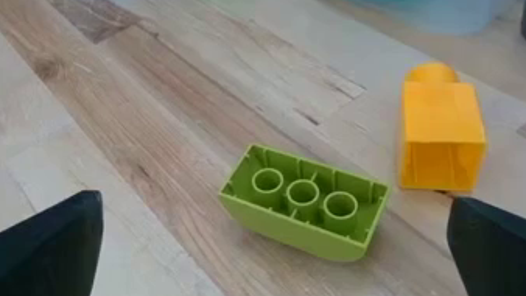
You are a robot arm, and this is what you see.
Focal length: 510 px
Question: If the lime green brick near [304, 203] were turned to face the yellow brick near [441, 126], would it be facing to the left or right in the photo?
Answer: Right

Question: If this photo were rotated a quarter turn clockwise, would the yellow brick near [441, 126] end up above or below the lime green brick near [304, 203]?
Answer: Below

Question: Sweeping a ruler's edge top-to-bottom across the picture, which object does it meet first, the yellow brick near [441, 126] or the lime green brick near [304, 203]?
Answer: The yellow brick

